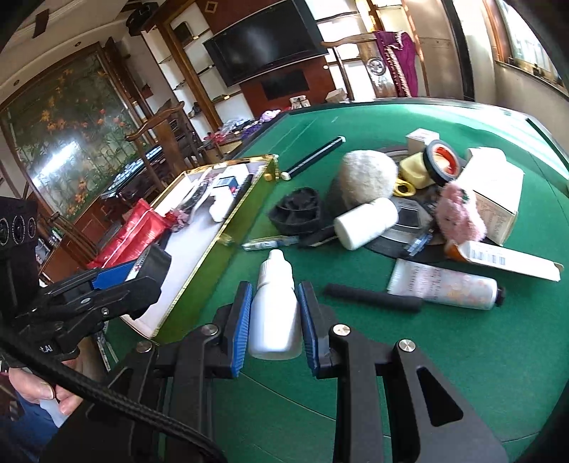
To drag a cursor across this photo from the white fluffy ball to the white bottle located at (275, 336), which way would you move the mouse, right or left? Left.
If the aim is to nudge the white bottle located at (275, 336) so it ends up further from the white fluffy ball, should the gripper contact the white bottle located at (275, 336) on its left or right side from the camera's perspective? Right.
